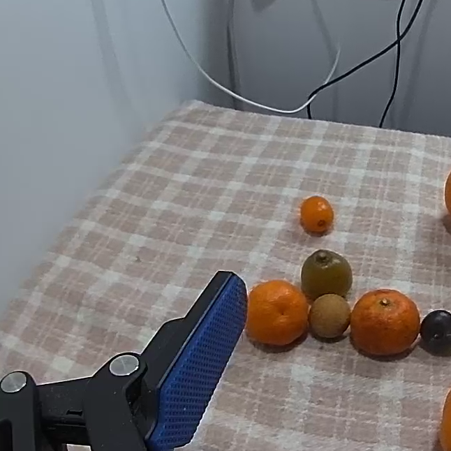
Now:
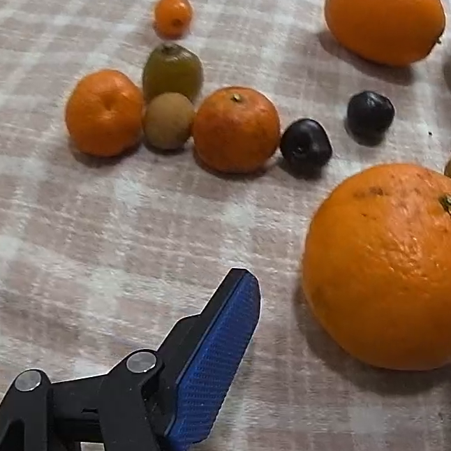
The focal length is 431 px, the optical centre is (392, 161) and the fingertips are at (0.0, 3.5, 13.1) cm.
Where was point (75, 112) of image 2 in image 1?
[254, 317]
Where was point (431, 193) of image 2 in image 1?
out of view
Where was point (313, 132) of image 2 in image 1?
[445, 321]
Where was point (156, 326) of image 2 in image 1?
out of view
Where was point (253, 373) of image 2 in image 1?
out of view
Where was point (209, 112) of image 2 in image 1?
[363, 314]
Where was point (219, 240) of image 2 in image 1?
[376, 408]
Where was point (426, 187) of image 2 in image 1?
out of view
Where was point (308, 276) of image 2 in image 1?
[444, 435]
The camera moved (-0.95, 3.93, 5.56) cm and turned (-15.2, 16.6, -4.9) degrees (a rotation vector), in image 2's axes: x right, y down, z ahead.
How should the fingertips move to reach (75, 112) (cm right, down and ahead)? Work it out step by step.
Match in image 1: (254, 317)
Lens distortion: too large to triangulate
Estimated depth ≈ 14.0 cm
Right of the camera ≈ -12.9 cm
Down from the camera ≈ -2.0 cm
Offset = (right, down, depth) - fingertips = (-12.9, -2.0, 14.0) - (0.0, 3.5, 13.1) = (-12.9, -5.5, 0.9) cm
If I closed now, would that point be between the fingertips? no
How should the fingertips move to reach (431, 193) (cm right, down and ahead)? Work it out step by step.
Match in image 1: out of view, so can't triangulate
Estimated depth ≈ 13.4 cm
Right of the camera = (x - centre x) * depth / focal length = (431 - 392) * 13.4 / 431 = 1.2 cm
Down from the camera = (y - centre y) * depth / focal length = (193 - 161) * 13.4 / 431 = 1.0 cm
Offset = (right, down, depth) - fingertips = (1.2, 1.0, 13.4) - (0.0, 3.5, 13.1) = (1.2, -2.5, 0.3) cm
If I closed now, would that point be between the fingertips? no
